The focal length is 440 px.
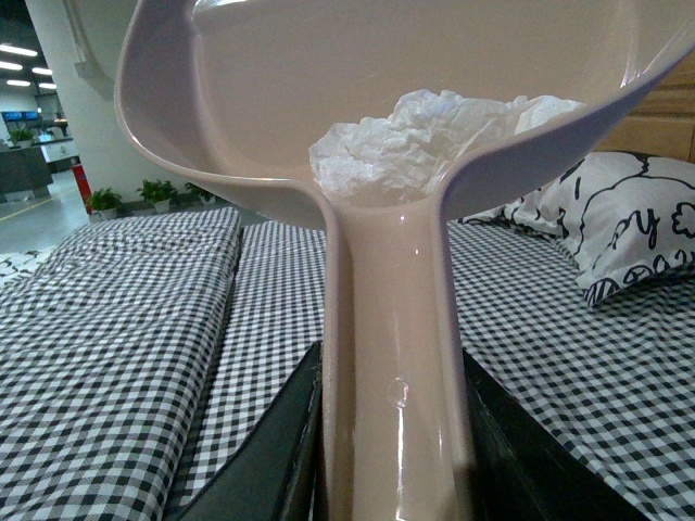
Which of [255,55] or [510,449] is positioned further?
[255,55]

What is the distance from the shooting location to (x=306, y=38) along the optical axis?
0.21m

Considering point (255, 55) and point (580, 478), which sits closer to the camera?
point (580, 478)

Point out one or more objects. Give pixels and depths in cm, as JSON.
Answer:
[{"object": "pale dustpan", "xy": [326, 87], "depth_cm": 19.9}, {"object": "trash", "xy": [418, 135], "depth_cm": 14.7}]

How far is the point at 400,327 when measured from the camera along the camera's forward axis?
94mm

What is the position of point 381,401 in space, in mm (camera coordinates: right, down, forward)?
(7, 27, 86)

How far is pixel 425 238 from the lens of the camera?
0.330 ft

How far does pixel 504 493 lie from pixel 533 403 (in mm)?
518

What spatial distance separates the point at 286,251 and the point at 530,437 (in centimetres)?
114.5

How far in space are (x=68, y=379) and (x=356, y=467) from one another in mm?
612

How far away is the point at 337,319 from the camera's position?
9.0 cm

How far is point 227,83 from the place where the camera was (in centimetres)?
21.4

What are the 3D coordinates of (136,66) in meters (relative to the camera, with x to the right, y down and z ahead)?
(-0.092, -0.088, 0.188)

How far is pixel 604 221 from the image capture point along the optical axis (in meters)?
0.76

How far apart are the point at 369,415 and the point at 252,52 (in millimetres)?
195

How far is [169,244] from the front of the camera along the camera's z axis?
1.09 meters

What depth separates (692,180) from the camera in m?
0.72

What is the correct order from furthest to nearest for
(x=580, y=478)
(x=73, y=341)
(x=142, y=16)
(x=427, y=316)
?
(x=73, y=341) > (x=142, y=16) > (x=427, y=316) > (x=580, y=478)
